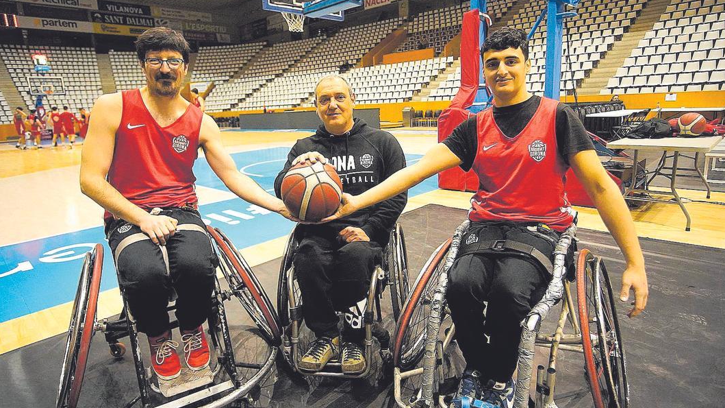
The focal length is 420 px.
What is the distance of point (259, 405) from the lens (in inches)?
74.0

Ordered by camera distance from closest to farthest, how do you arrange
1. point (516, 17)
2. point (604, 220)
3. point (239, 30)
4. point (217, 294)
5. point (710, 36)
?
point (604, 220)
point (217, 294)
point (710, 36)
point (516, 17)
point (239, 30)

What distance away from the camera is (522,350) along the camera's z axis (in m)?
1.37

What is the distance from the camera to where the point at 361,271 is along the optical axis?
2.01 meters

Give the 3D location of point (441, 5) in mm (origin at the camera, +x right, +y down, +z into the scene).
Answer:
(3866, -9666, 20487)

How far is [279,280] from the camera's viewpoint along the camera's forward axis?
7.27 ft

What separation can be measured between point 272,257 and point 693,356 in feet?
9.23

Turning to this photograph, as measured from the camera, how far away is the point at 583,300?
1.37 meters

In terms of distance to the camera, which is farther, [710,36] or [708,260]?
[710,36]

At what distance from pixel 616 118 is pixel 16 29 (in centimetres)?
2583

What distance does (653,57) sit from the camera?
37.5 ft

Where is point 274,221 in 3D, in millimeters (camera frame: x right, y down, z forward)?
(-959, 194, 4642)

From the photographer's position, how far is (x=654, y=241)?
352cm

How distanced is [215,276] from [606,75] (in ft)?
44.4

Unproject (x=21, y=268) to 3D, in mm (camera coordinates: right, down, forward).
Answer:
(-2759, 520, 3449)

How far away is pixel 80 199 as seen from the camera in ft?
19.5

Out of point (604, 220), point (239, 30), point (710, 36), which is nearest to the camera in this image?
point (604, 220)

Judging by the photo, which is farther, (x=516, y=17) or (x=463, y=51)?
(x=516, y=17)

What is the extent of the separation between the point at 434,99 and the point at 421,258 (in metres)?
12.6

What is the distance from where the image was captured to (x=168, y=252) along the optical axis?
1.81m

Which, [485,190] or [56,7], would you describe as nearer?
[485,190]

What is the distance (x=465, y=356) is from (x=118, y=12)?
26.8 metres

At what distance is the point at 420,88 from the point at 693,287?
14615mm
